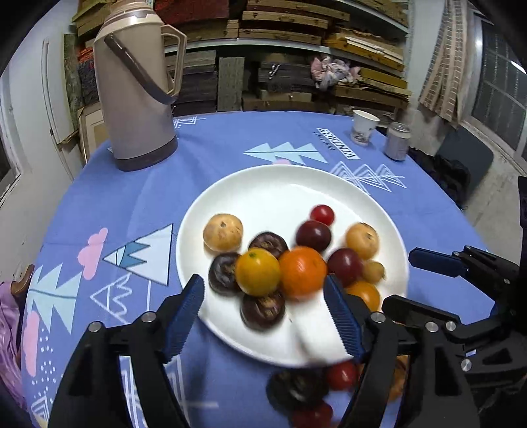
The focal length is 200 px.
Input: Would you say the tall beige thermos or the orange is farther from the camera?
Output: The tall beige thermos
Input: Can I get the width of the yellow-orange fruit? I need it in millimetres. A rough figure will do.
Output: 36 mm
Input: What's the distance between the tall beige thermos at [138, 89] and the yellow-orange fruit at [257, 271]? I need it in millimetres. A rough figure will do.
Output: 355 mm
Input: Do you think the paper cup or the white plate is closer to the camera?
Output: The white plate
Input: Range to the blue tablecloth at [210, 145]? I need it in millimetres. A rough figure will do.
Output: 405 mm
